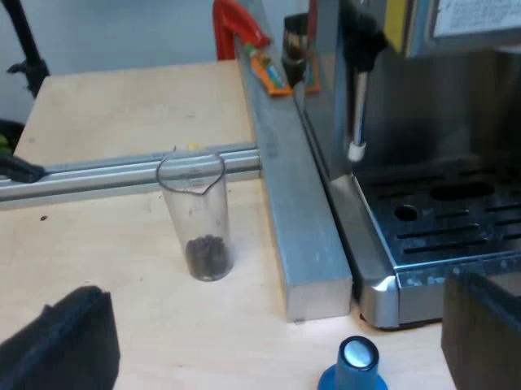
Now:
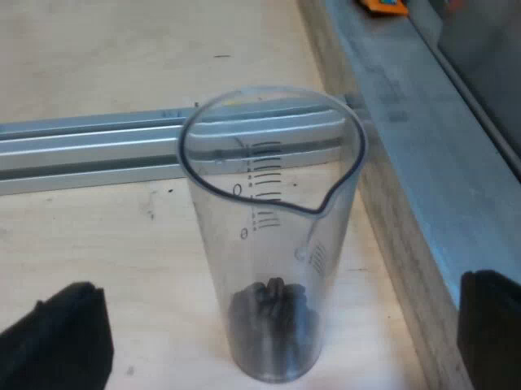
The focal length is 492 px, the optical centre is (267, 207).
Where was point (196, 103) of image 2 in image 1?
[175, 146]
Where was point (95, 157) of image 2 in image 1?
[118, 179]
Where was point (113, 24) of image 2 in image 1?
[122, 96]
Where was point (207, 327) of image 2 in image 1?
[177, 260]
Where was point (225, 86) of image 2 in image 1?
[192, 135]
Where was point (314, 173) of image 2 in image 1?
[239, 185]
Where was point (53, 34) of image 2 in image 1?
[83, 104]
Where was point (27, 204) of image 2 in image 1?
[81, 206]
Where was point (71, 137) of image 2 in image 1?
[105, 169]
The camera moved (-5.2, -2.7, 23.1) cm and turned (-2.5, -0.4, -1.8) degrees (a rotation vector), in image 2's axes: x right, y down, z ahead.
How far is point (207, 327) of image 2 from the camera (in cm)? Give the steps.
Same point in image 1: (177, 260)
Lens distortion: small
Without the rotation = (177, 260) rotated by (2.5, 0.4, 1.8) degrees = (180, 236)
Shift in y = 236 - 327 = -91 px
Pixels from centre = 236 - 207 = 29 px
Depth = (focal length * move down - pixels from centre * move ahead) / shift = (492 * (-2.7) - 29 * 23.1) / (-91) = (-1328.4 - 669.9) / (-91) = -1998.3 / (-91) = 22.0 cm
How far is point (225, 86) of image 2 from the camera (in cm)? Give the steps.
Same point in image 1: (192, 135)
Lens distortion: small
Without the rotation = (192, 135) rotated by (2.5, 0.4, 1.8) degrees = (198, 111)
Shift in x = 198 - 225 = -27 px
Pixels from centre = 198 - 267 = -69 px
Depth = (focal length * move right - pixels from centre * move ahead) / shift = (492 * (-5.2) - (-69) * 23.1) / (-27) = (-2558.4 - (-1593.9)) / (-27) = -964.5 / (-27) = 35.7 cm
